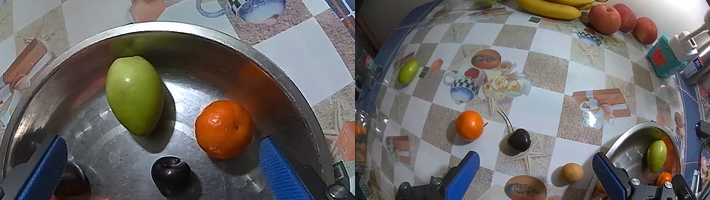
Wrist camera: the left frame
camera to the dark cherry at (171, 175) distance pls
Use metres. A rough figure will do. 0.15 metres
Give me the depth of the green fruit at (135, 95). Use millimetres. 167 millimetres
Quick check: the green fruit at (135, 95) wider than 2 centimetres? yes
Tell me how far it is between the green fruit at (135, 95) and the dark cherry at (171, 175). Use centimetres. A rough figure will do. 6 centimetres
